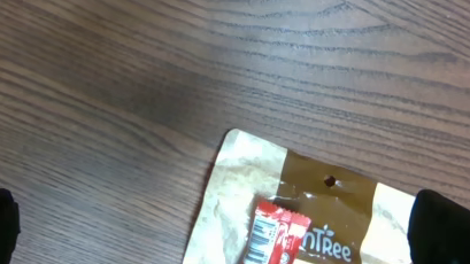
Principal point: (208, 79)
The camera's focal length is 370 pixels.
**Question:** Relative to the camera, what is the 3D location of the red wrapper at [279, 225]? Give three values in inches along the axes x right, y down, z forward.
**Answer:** (1.7, 3.5, 9.0)

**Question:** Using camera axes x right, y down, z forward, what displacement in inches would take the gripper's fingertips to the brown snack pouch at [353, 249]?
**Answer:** (3.8, 3.2, 6.0)

